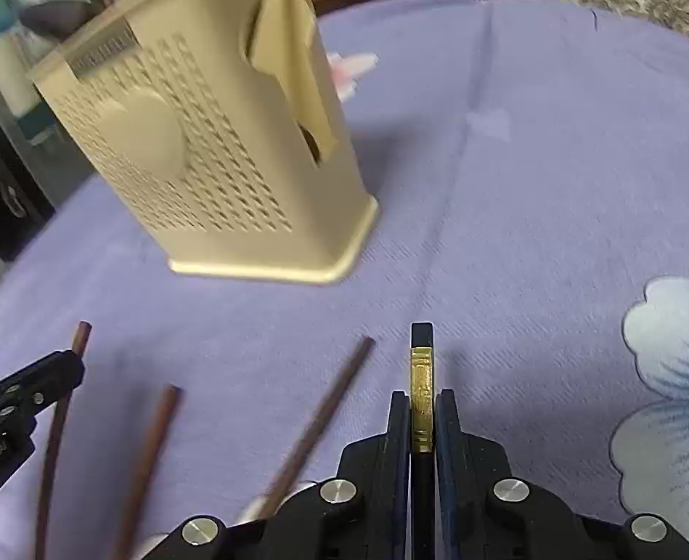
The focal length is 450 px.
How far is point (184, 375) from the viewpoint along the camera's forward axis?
0.697 feet

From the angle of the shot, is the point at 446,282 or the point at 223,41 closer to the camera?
the point at 223,41

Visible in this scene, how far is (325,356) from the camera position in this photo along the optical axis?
0.621 ft

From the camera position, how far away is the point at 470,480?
0.074 meters

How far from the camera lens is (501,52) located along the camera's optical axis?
0.325 meters

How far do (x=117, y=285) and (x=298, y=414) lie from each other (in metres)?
0.190

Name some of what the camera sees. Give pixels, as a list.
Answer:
- black chopstick (422,349)

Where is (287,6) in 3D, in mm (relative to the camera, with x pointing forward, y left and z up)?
(148, 26, 104)

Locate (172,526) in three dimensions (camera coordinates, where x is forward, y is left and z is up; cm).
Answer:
(15.9, 7.7, -10.2)

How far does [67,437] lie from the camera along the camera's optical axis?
0.705 ft

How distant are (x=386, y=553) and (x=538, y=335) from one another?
123 mm

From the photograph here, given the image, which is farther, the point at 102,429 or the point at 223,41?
the point at 102,429

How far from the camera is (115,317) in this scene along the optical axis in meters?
0.267

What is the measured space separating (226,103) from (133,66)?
44 millimetres

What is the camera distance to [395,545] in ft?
0.204

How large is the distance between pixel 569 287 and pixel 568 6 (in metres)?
0.380

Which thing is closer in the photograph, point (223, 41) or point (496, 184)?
point (223, 41)

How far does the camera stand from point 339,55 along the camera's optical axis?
16.99 inches
